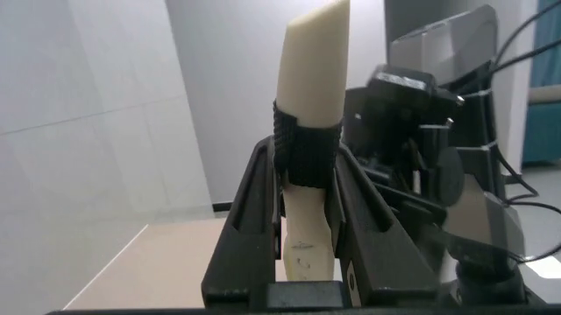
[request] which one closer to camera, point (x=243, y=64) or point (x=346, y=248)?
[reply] Point (x=346, y=248).
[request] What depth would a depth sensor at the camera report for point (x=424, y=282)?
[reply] 6 cm.
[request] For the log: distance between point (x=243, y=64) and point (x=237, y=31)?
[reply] 17 cm.
